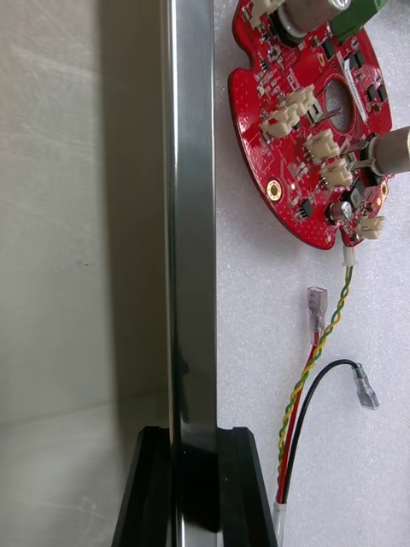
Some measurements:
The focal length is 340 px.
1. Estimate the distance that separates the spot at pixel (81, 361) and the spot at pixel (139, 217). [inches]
1.9 inches
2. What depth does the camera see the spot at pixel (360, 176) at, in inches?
6.1 inches
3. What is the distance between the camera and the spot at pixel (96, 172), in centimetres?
10.0 centimetres
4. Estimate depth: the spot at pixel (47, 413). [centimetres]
10.0 centimetres
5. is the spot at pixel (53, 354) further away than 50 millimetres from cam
yes
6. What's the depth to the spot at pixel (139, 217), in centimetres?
10.8 centimetres
